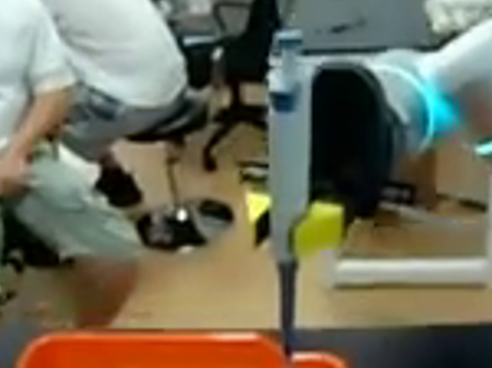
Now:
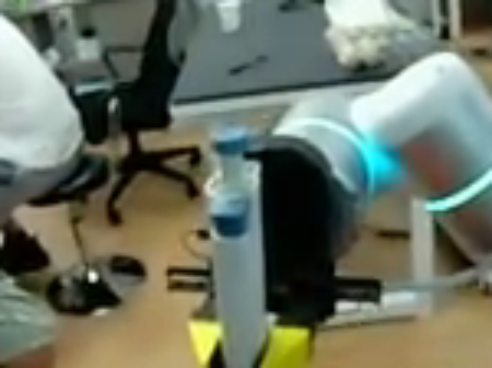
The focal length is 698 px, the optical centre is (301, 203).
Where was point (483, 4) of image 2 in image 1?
out of view
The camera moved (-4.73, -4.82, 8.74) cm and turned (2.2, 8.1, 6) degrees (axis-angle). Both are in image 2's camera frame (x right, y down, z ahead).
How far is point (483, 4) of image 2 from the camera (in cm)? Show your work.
In image 1: out of view, so can't triangulate
Depth by eye ≈ 483.3 cm
